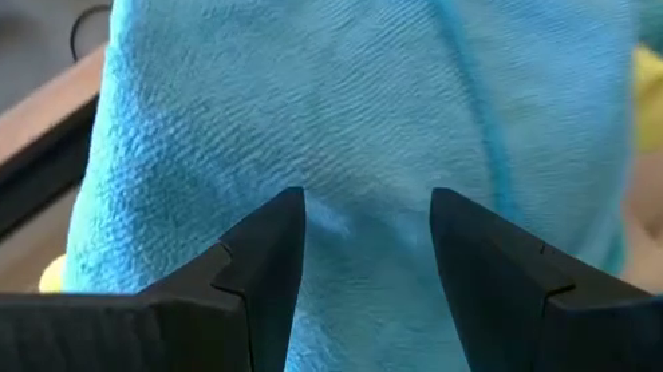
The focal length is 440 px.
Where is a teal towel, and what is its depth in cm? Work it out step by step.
Position in the image: (344, 78)
Endpoints: (104, 73), (623, 193)
Span in pixels = √((623 - 104)² + (193 - 73)²) = 533 px
True span ≈ 15.3 cm
Distance from the camera = focal length × true span / span in pixels = 440 × 15.3 / 533 = 12.6 cm
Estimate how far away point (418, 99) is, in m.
0.121
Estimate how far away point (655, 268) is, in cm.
19.0
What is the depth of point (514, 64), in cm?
13.0
